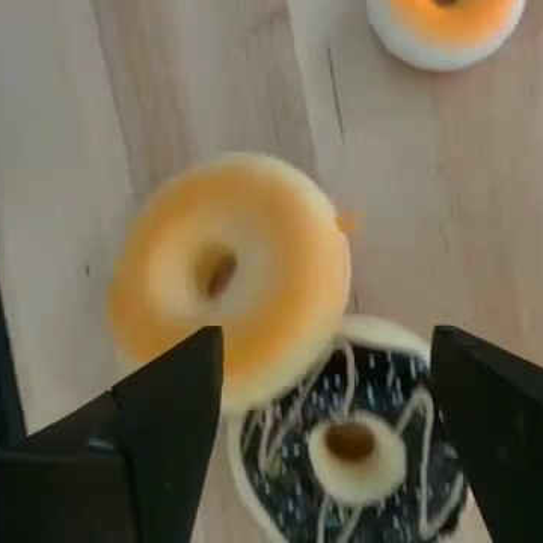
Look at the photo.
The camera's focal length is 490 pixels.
**Fingertips to the large orange donut at [227, 279]: how far? (Unit: mm)**
Approx. 50 mm

**How far would the fingers have to move in a straight line to touch the chocolate-brown donut at [340, 438]? (Unit: mm)**
Approx. 62 mm

